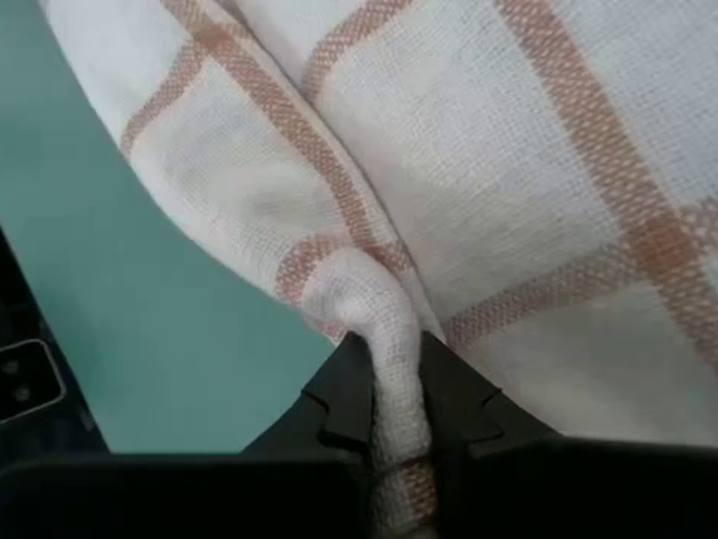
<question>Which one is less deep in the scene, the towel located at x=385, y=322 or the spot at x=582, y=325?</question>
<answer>The towel located at x=385, y=322.</answer>
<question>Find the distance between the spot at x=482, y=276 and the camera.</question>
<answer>4.6 inches.</answer>
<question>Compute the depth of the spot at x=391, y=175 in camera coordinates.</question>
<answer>4.9 inches.</answer>
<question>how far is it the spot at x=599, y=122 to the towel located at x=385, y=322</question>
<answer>2.3 inches.</answer>
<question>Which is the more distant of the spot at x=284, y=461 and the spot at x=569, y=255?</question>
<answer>The spot at x=569, y=255.</answer>
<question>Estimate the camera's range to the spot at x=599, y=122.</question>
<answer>3.9 inches.</answer>
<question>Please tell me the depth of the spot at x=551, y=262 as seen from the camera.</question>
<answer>4.3 inches.</answer>
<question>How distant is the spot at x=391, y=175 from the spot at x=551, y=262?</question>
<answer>1.7 inches.</answer>
